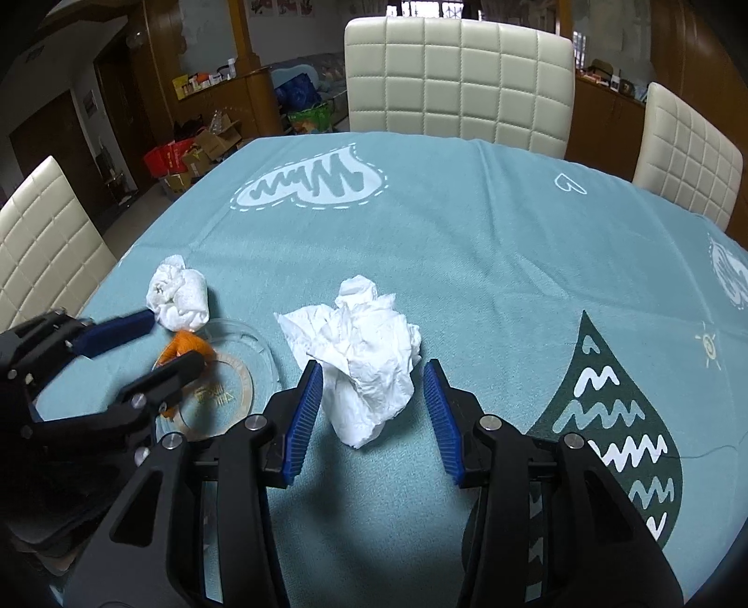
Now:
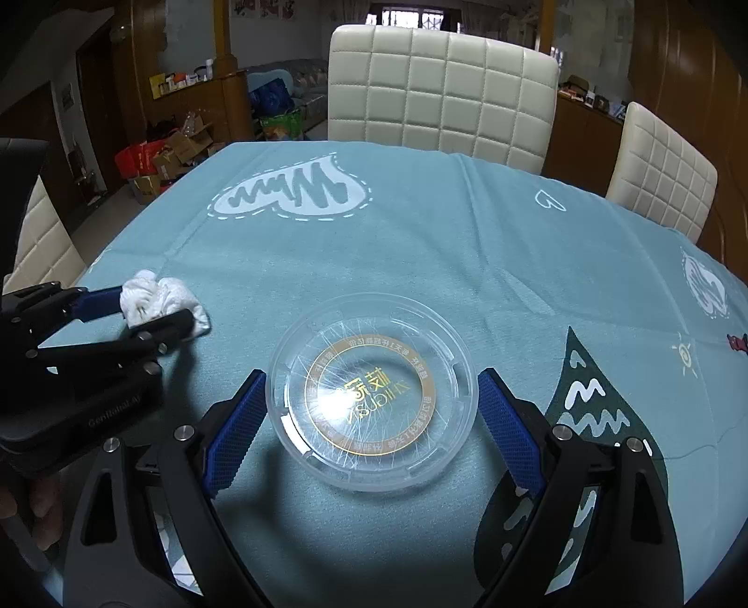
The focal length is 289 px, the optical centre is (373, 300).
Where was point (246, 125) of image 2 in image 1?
[274, 121]
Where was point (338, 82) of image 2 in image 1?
[355, 74]
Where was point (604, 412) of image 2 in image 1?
[617, 402]
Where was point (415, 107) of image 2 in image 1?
[433, 96]
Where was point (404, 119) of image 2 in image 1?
[423, 108]
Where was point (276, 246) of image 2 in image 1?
[293, 234]
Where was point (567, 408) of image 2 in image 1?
[576, 396]
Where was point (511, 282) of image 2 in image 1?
[524, 264]
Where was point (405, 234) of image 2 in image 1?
[418, 219]
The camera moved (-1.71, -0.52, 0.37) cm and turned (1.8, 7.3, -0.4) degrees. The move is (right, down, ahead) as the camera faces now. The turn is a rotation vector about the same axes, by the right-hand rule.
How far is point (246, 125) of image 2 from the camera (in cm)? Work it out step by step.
Match in image 1: (274, 121)
Lens distortion: too large to triangulate
Depth ~ 167.5 cm
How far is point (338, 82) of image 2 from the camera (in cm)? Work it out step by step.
Match in image 1: (355, 74)
Lens distortion: too large to triangulate
Depth ~ 38.3 cm
